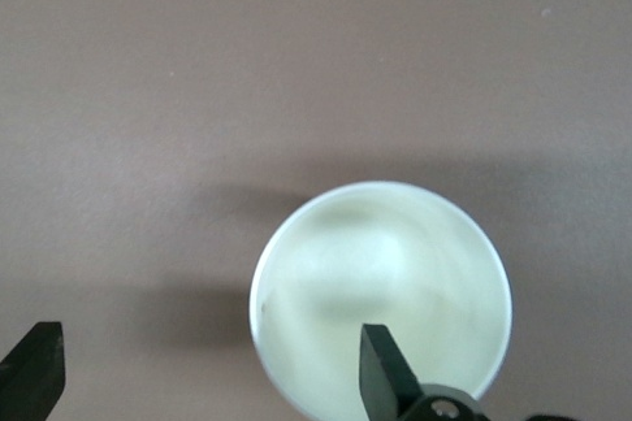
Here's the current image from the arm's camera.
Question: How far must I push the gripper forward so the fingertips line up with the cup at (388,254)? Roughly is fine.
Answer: 0.06 m

